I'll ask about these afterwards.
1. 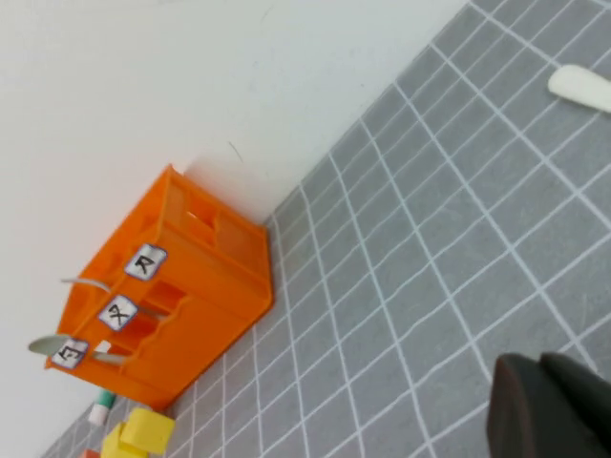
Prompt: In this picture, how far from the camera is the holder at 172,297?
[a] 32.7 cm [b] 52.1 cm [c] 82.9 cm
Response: b

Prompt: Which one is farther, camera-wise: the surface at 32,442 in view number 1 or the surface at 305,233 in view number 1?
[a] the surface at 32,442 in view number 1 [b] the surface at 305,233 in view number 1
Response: a

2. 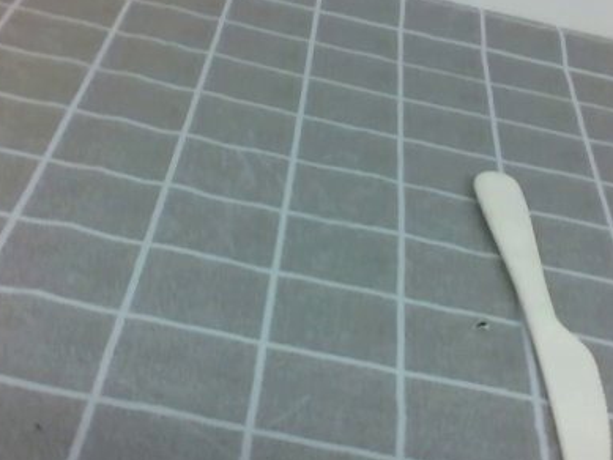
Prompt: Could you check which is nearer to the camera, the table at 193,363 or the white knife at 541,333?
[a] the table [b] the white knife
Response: a

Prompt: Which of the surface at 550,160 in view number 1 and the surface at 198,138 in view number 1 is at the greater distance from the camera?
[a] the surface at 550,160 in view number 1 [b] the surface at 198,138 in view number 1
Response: b

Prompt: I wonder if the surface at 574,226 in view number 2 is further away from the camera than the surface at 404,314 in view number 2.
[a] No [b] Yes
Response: b

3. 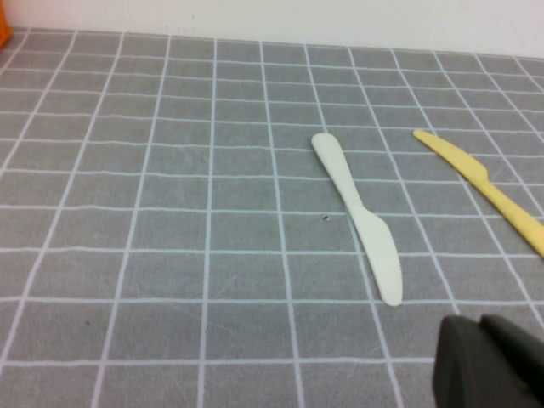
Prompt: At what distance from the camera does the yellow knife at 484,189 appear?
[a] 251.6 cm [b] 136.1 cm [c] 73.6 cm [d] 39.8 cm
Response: d

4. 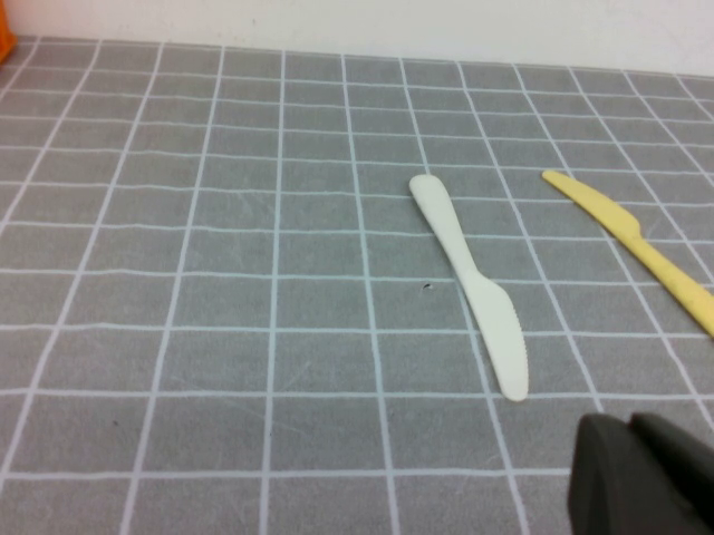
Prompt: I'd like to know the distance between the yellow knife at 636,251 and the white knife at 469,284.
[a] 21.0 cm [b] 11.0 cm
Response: b

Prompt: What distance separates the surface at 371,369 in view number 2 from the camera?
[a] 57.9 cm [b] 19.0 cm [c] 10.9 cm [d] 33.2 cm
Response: d

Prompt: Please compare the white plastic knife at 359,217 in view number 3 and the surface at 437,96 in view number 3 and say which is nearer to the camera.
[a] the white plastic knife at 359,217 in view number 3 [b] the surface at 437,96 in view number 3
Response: a

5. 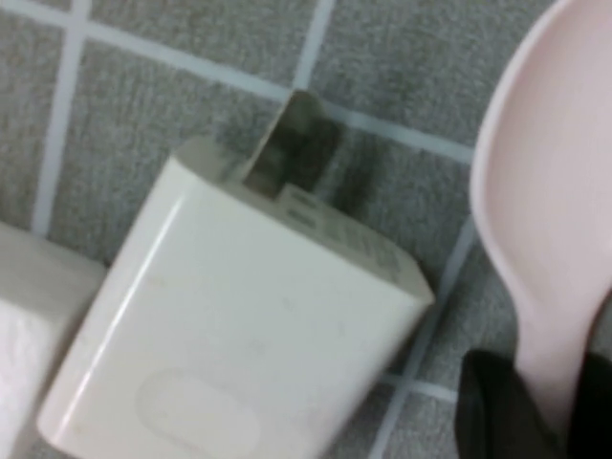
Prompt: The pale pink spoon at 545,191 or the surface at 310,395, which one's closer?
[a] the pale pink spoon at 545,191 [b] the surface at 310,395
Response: b

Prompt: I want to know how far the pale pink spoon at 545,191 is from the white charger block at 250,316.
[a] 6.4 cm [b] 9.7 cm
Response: a

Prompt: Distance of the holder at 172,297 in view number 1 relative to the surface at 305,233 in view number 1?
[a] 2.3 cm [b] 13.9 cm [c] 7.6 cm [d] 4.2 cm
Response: b

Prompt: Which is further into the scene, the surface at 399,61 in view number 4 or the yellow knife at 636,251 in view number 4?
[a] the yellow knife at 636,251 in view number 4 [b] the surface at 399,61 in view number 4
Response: b

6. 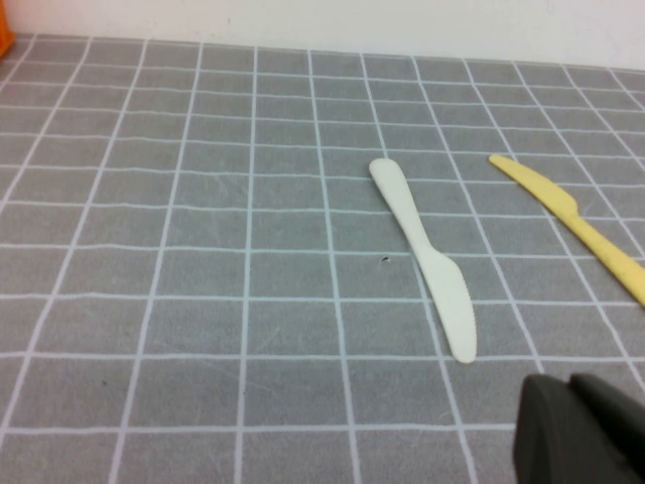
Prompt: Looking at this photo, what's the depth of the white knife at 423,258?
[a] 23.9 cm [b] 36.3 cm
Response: b

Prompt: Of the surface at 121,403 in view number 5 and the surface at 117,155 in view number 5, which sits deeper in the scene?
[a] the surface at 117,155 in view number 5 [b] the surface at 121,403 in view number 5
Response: a

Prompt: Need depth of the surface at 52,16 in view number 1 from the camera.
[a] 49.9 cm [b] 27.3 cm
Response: a

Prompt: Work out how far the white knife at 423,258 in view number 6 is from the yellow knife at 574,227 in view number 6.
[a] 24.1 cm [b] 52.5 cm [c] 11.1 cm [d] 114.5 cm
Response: c

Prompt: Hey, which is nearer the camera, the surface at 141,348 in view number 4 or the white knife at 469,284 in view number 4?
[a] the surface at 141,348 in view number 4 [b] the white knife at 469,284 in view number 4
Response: a

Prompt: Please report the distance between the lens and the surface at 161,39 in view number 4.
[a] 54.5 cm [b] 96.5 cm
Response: a

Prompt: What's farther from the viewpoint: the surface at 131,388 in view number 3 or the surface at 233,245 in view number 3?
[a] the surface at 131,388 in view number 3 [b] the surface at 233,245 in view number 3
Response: b

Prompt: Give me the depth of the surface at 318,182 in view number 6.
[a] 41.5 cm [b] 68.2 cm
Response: a

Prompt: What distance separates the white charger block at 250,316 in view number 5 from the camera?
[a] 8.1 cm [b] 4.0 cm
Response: a

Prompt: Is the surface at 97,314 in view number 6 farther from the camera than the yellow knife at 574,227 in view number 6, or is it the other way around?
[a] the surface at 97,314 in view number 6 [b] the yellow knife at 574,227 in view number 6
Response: b

